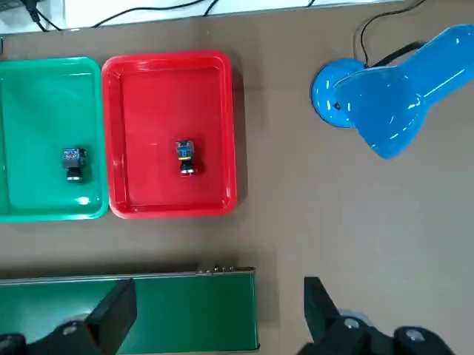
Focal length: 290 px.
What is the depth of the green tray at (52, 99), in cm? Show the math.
True size ≈ 33.1 cm
Opposite edges: (45, 59), (54, 220)
Size in the image = √((54 - 45)² + (220 - 59)²) = 161 px
Distance from the camera = focal length × true size / size in the image = 290 × 33.1 / 161 = 59.6 cm
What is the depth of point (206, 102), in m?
0.601
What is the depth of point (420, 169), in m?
0.595
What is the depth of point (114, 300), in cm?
11.6
